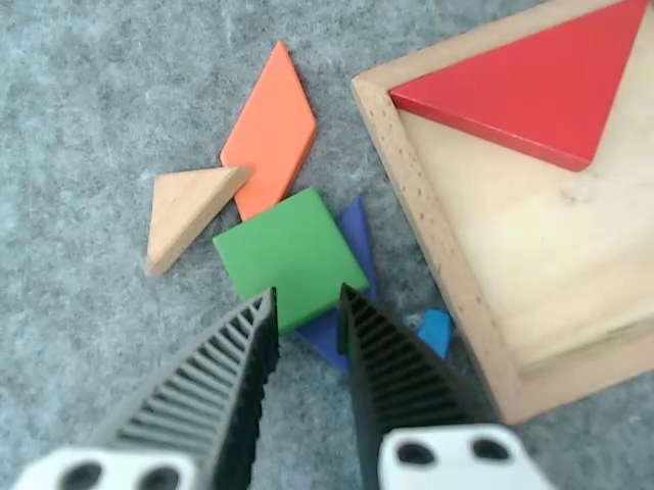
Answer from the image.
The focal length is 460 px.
### Estimate how far from the lens the spot at (270, 429) is.
14.4 centimeters

### The spot at (600, 404) or the spot at (18, 223), farther from camera?
the spot at (18, 223)

### Estimate depth: the green square seen at (290, 255).
13.7 centimeters

### What distance is the spot at (460, 137) from the camera at?
15.8 centimeters

### What distance is there between the spot at (582, 471) and the green square seen at (290, 255)?
10.7 centimeters

### Depth estimate for the spot at (461, 365), please.
14.4 centimeters

### How far off is the spot at (460, 137) from the spot at (18, 223)?
15.7 centimeters

